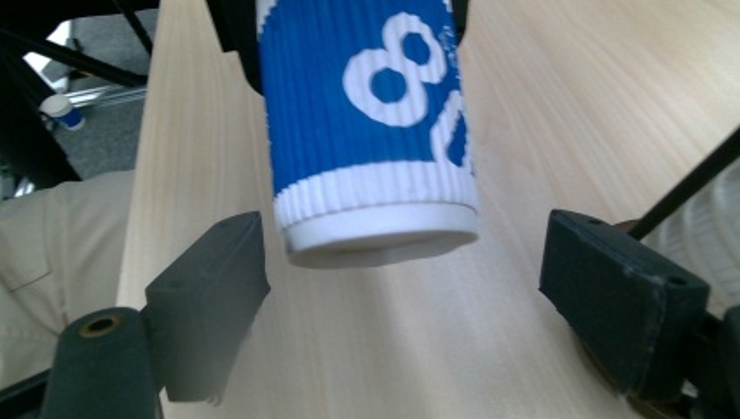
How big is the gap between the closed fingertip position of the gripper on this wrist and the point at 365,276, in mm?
103

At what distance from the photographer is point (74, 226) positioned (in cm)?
31.3

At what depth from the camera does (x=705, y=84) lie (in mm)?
279

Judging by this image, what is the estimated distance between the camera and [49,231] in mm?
309

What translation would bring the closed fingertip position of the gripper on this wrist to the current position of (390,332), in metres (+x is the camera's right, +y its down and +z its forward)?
(0.002, 0.057, 0.081)

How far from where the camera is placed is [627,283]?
0.07m

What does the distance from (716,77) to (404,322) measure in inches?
11.83

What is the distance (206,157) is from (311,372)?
0.526 ft

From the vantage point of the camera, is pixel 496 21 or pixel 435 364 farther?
pixel 496 21

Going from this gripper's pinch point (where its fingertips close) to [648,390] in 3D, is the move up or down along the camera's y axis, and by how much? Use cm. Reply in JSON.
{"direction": "down", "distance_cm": 2.8}

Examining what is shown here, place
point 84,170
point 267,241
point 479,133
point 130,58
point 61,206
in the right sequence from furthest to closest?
point 130,58 > point 84,170 > point 61,206 > point 479,133 > point 267,241

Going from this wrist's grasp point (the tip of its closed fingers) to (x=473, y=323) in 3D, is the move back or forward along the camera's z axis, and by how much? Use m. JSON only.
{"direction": "forward", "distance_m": 0.081}

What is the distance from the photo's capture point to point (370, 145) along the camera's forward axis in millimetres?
89

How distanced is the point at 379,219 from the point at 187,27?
1.152ft

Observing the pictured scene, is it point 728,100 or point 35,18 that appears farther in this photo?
point 35,18

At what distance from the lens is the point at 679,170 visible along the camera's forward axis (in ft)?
0.78

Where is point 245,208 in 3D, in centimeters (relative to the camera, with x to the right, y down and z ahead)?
(-7.7, 0.0, 23.6)

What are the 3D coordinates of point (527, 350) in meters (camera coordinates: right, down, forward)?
(0.078, 0.070, 0.186)

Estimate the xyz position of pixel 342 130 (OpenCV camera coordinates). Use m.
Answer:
(-0.006, -0.019, 0.090)

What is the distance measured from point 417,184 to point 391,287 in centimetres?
12.7

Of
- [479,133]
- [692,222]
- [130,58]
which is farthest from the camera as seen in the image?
[130,58]

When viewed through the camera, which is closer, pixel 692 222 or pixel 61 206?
pixel 692 222

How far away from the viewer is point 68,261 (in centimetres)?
30.3

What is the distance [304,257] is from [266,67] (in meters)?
0.05

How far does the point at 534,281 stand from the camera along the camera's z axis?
204 millimetres

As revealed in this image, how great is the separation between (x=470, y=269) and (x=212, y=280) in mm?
165

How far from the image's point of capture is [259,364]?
0.618ft
